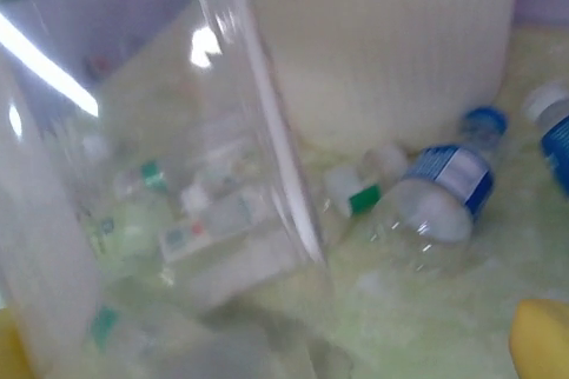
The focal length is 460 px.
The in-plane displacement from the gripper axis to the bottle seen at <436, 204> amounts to 108 mm to the right and 89 mm down.
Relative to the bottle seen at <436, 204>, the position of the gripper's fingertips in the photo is lower.
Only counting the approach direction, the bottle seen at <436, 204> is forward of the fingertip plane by 192 mm.
